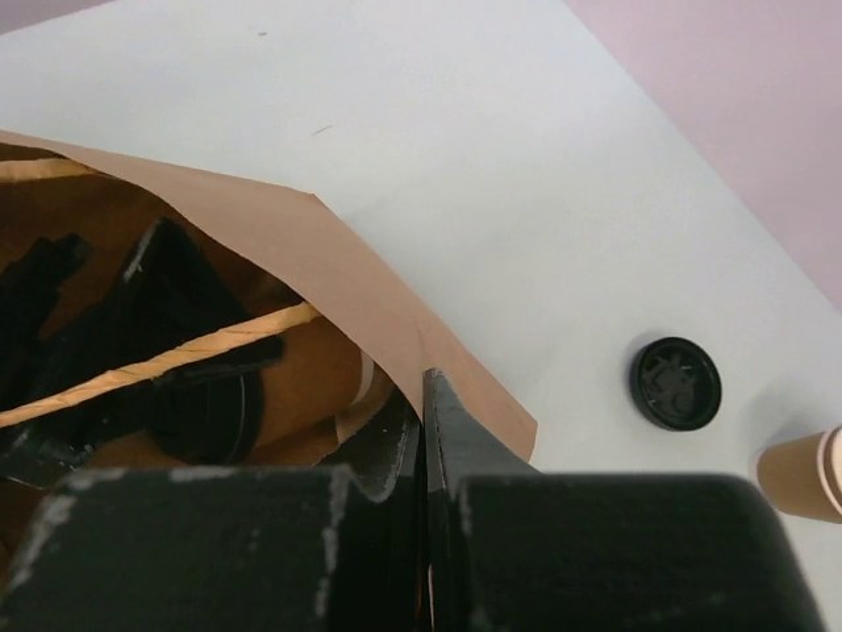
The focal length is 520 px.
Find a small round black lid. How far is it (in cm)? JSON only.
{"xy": [675, 383], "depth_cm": 50.9}
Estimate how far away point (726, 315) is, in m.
0.559
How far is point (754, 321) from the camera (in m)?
0.563
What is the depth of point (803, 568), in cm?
47.7
